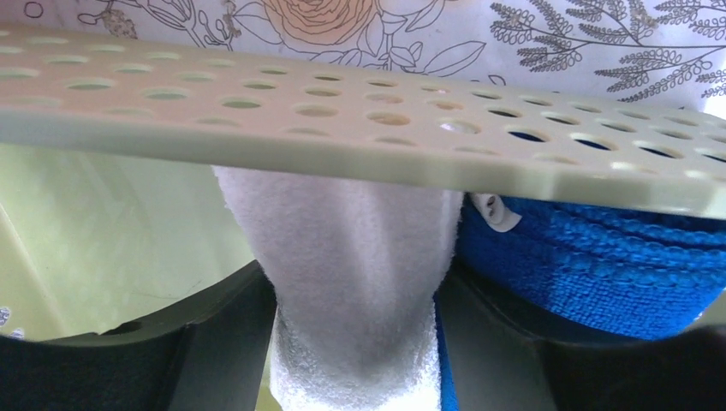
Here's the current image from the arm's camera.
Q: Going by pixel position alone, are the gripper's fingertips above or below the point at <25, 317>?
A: above
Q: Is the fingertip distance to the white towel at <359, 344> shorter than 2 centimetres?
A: no
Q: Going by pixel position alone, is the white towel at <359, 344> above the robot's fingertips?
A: no
